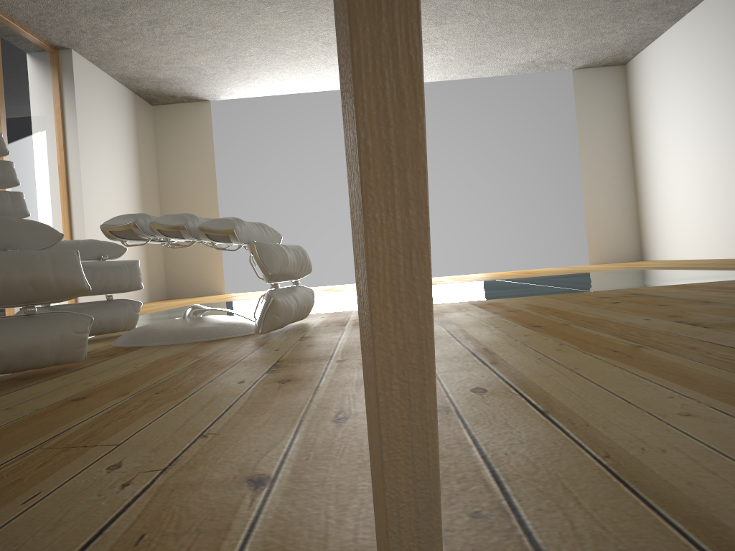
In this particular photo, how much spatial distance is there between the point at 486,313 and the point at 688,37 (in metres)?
5.51

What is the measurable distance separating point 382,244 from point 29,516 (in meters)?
0.46

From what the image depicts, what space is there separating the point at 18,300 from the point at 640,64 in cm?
761

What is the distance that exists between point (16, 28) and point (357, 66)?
6.08 meters

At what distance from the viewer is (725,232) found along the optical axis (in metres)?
5.96

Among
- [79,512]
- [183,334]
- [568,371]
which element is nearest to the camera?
[79,512]

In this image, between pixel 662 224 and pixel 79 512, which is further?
pixel 662 224

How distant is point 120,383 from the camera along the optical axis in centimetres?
128

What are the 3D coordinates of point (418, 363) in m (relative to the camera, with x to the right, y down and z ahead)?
(0.02, 0.05, 0.29)

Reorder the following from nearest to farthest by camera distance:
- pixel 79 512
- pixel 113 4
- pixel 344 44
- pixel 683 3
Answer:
pixel 344 44 < pixel 79 512 < pixel 113 4 < pixel 683 3

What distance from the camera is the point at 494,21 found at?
6.10 metres

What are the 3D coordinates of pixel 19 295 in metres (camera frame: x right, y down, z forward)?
(-0.80, 0.09, 1.47)

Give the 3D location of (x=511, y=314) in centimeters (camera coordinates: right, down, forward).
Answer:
(47, 19, 209)

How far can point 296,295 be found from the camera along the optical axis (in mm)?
2218

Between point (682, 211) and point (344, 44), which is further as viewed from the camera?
point (682, 211)

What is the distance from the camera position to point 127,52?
6147 mm

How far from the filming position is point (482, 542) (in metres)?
0.43

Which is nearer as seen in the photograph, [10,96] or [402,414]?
[402,414]

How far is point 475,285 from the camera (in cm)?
462

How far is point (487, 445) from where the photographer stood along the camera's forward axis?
25.7 inches

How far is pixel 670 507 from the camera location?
1.52 ft

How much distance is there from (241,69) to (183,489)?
6809 millimetres

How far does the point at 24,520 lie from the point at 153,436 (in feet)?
0.87
